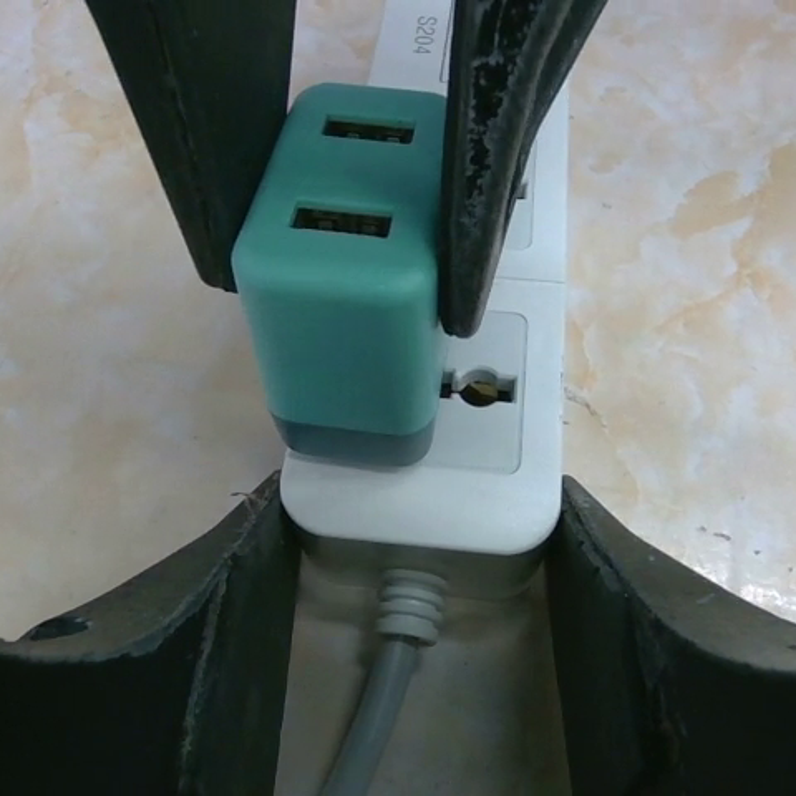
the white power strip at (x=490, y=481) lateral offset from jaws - Right by 0.4 inches.
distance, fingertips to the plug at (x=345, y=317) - 2.7 inches.
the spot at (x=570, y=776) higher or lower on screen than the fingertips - Lower.
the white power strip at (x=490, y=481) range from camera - 4.8 inches.
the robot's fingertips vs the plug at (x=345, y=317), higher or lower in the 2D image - Lower.
